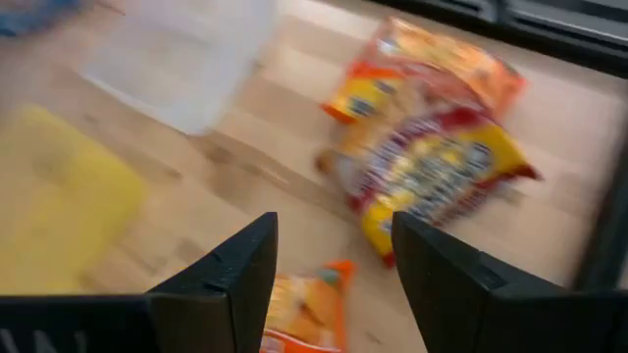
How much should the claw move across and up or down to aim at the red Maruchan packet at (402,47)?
Go 2.4 inches to the right and 2.5 inches up.
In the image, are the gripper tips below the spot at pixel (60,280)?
No.
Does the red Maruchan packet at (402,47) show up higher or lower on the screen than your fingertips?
In the camera image, the red Maruchan packet at (402,47) appears higher than the fingertips.
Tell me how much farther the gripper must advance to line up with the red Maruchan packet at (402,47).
I'd say 6.9 inches.
